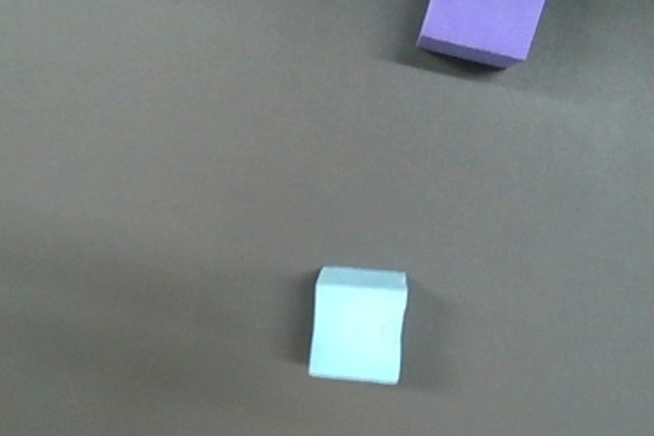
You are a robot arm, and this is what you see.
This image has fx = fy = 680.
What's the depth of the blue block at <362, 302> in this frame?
Depth: 441 millimetres.
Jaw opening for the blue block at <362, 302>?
Best guess: 56 millimetres.
